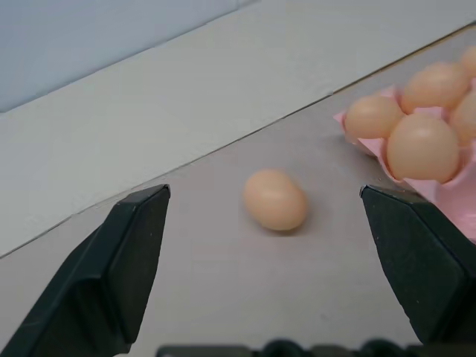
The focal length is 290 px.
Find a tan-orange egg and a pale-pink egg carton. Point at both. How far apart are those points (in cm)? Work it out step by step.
Tan-orange egg: at (275, 200), depth ≈ 17.7 cm
Pale-pink egg carton: at (454, 196), depth ≈ 16.2 cm
Difference across the image ≈ 9.9 cm
Depth difference = 17.7 - 16.2 = 1.5 cm
Total distance = √(difference across the image² + depth difference²) = √(9.9² + 1.5²) = 10.0 cm
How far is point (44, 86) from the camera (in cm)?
49.9
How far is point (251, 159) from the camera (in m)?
0.241
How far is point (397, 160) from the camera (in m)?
0.175
